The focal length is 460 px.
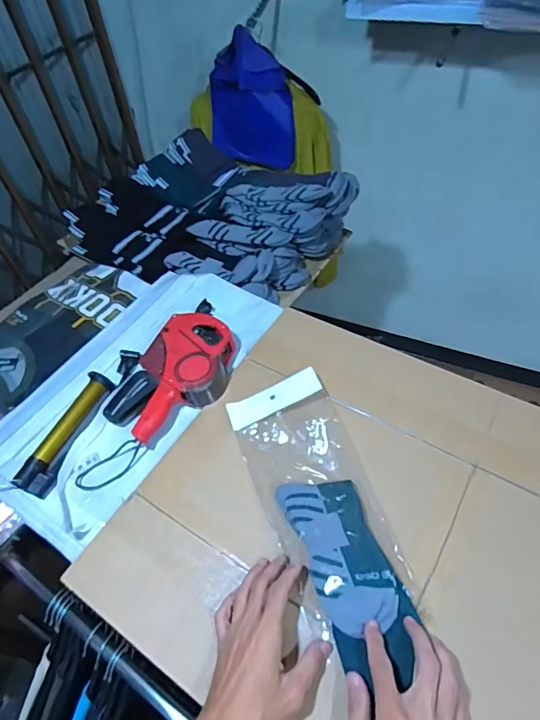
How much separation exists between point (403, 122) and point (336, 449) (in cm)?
130.2

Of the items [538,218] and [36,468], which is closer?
[36,468]

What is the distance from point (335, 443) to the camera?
593 mm

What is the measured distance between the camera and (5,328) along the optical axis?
894 mm

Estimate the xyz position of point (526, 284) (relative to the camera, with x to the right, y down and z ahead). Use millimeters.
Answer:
(909, -267, 1621)

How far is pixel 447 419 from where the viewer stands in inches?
25.14

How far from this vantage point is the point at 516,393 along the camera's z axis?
5.872 ft

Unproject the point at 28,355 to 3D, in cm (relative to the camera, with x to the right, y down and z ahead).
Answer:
(-43.8, -0.8, 82.9)

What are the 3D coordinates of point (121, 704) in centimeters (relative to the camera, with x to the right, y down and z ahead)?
(-21.4, 49.7, 66.0)

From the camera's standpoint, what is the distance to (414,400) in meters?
0.66

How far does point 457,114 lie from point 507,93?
144 mm

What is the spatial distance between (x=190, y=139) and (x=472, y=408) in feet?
3.09

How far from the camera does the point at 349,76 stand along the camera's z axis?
1.43 m

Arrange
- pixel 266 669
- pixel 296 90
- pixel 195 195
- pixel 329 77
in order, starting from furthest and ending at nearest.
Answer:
1. pixel 329 77
2. pixel 296 90
3. pixel 195 195
4. pixel 266 669

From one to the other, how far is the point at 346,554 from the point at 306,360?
29.6 centimetres

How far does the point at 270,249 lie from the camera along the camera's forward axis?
0.93 metres

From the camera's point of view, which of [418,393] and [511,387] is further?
[511,387]

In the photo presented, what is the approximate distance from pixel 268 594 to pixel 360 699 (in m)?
0.12

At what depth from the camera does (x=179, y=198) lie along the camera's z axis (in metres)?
1.09

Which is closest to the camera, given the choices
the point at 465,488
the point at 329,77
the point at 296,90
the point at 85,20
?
the point at 465,488

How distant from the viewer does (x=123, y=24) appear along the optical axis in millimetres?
1595

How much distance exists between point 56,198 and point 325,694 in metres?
1.91

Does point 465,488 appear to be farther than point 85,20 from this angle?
No
